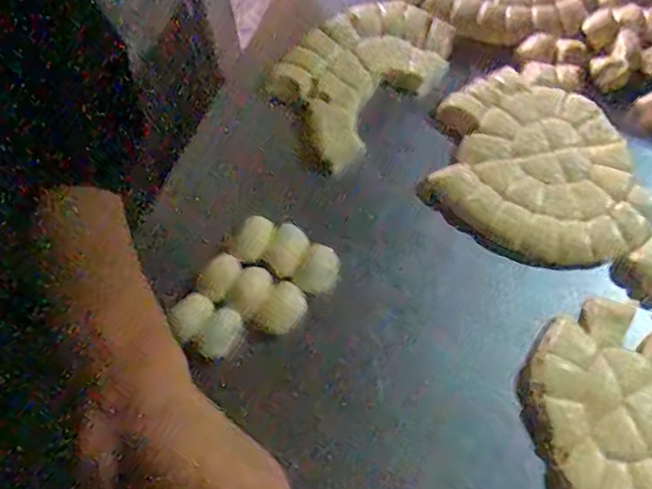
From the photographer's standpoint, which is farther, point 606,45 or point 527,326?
point 606,45

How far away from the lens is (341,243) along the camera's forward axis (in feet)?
1.791

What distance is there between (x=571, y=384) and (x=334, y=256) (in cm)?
23.3

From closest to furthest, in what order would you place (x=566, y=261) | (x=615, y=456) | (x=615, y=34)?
1. (x=615, y=456)
2. (x=566, y=261)
3. (x=615, y=34)

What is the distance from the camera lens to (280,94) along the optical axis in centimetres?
58.6

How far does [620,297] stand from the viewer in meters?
0.534

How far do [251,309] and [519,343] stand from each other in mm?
240

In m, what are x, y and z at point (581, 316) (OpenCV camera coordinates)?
(0.229, 0.064, 0.525)

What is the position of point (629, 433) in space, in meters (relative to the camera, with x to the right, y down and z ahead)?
(0.251, 0.156, 0.482)

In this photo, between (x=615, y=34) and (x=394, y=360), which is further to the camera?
(x=615, y=34)

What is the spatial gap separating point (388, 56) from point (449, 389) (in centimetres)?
33.8

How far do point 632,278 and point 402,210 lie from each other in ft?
0.719

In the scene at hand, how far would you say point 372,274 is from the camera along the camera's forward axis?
541 mm

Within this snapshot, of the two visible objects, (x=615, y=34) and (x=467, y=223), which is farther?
(x=615, y=34)

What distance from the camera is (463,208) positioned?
1.845 feet

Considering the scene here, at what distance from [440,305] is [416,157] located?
15.2 centimetres

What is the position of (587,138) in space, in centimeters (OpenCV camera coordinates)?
(25.7, -10.4, 57.7)

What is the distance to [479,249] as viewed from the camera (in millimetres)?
550

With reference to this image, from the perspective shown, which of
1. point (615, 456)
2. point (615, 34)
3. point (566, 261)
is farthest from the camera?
point (615, 34)

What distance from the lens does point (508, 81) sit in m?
0.595

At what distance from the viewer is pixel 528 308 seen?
52.6cm

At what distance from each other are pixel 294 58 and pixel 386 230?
0.668 feet

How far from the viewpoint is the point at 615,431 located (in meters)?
0.484
